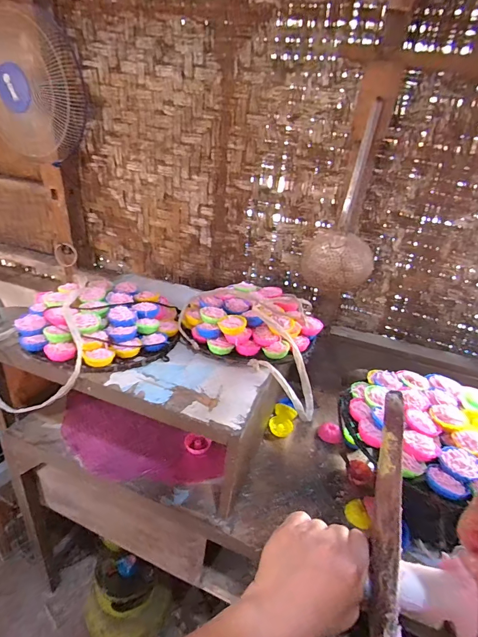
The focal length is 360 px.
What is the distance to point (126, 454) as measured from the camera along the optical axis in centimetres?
83.5

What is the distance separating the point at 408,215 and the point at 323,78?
422 millimetres

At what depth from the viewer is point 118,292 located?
863 mm

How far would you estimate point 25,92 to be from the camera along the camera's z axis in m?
1.07

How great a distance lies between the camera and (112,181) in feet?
4.21

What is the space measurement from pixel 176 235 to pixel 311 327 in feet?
2.18

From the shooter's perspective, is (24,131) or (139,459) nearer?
(139,459)

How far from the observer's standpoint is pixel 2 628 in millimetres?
1104

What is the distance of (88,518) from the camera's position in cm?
93.5

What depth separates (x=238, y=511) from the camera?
28.63 inches

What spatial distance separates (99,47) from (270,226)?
746mm

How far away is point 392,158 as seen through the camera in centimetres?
96.7

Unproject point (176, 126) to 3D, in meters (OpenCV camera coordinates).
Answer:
(-0.195, -0.594, 1.125)

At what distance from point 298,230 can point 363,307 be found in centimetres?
32.5

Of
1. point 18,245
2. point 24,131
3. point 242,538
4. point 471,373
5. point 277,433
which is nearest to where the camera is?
point 242,538

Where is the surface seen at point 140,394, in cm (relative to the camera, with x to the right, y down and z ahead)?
(-18.5, 14.3, 66.2)

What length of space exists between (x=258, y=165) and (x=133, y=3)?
0.56 m

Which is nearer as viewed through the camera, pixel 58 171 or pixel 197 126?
pixel 197 126

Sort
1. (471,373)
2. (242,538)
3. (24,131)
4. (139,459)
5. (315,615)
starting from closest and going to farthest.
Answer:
(315,615) → (242,538) → (139,459) → (471,373) → (24,131)

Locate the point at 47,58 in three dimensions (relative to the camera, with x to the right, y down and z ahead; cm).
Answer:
(-53.0, -71.9, 100.0)

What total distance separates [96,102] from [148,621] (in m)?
1.61

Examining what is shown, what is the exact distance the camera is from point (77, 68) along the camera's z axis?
1134 mm

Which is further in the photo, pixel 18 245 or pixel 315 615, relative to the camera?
pixel 18 245
